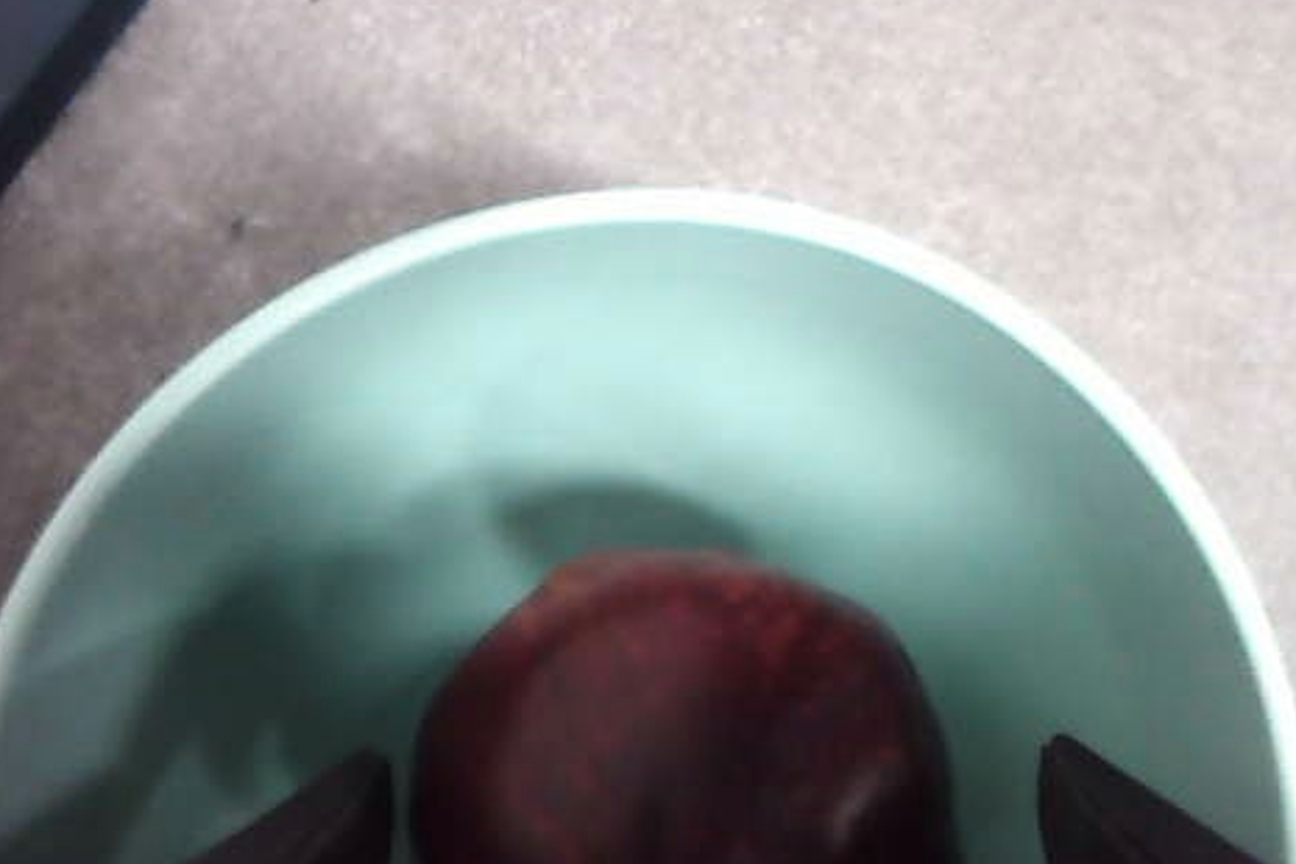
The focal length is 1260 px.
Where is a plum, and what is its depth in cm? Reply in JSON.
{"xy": [687, 851], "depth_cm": 10.6}
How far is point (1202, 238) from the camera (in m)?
0.189
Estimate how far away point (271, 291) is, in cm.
17.2
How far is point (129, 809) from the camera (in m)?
0.124
